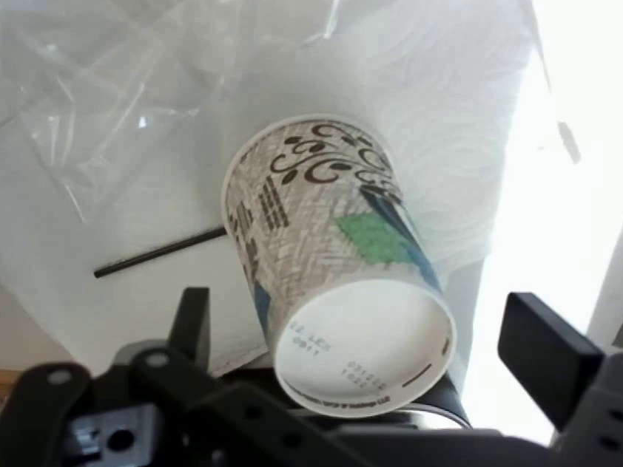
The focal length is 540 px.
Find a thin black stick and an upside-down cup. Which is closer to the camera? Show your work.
Thin black stick: pixel (159, 250), depth ≈ 28.8 cm
Upside-down cup: pixel (340, 261), depth ≈ 17.8 cm
Comparison: 17.8 < 28.8
Answer: upside-down cup
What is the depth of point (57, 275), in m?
0.295
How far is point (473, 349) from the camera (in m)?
0.336
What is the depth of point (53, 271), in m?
0.294
